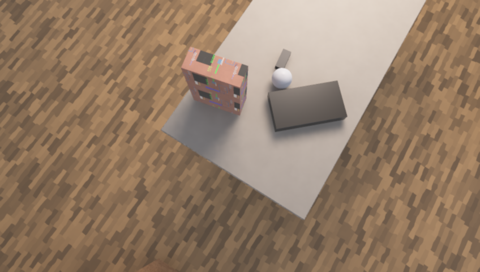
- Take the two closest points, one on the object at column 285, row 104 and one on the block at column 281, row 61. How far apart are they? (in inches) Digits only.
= 3.3
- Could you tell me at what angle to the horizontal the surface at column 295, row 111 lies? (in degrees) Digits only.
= 0
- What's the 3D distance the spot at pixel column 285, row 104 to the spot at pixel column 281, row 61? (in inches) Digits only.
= 6.7
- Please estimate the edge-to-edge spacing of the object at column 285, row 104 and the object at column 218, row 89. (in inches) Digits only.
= 2.9
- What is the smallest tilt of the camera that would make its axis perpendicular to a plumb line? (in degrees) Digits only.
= 76
